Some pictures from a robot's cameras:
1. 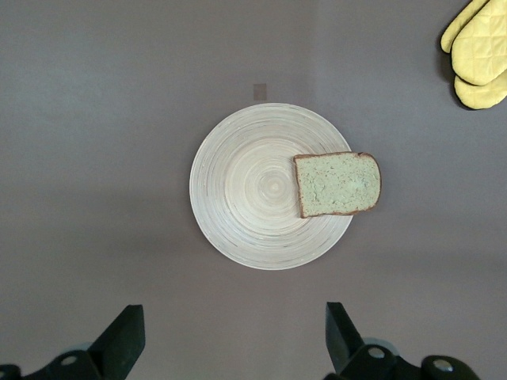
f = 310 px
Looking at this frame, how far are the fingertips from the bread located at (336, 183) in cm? 40.5 cm
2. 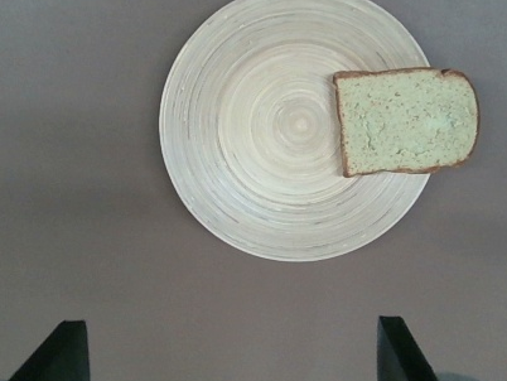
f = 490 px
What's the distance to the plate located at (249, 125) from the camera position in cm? 55.1 cm
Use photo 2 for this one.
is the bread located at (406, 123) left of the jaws no
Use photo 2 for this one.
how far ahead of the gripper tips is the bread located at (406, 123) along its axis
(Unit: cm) 35.1 cm
